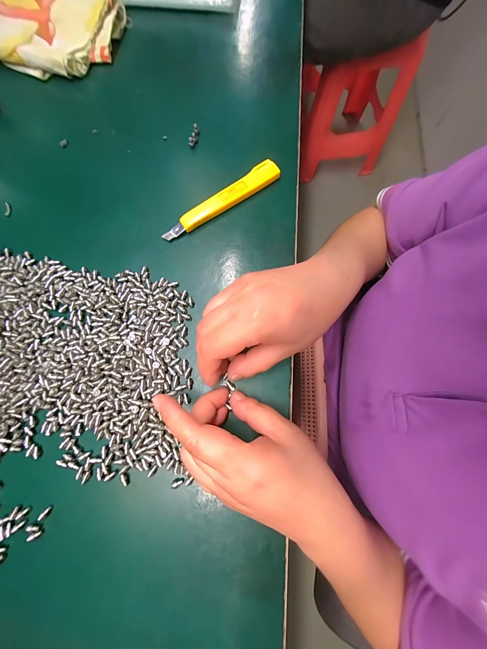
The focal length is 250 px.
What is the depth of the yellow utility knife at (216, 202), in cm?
25.0
